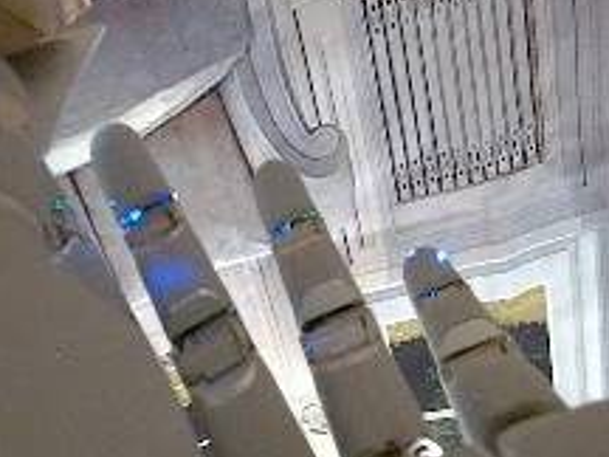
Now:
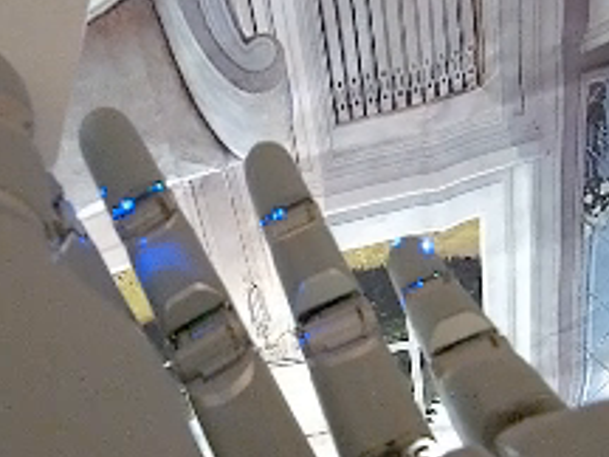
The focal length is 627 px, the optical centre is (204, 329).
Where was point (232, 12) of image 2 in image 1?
[297, 107]
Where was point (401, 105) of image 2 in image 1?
[463, 183]
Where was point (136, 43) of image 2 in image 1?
[207, 139]
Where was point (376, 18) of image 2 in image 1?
[435, 105]
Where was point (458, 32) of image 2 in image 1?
[517, 113]
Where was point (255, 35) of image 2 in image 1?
[318, 126]
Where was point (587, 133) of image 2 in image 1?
out of view
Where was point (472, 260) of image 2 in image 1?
[538, 325]
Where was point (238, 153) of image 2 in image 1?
hidden
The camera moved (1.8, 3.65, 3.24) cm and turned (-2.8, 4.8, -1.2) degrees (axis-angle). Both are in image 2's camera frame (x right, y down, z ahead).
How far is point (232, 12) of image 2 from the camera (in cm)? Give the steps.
Match in image 1: (297, 107)
Lens distortion: small, but non-square pixels can throw off triangulation
Depth: about 54.7 cm
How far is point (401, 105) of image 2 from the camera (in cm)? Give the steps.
Match in image 1: (463, 183)
Lens distortion: small, but non-square pixels can throw off triangulation
Depth: about 58.3 cm
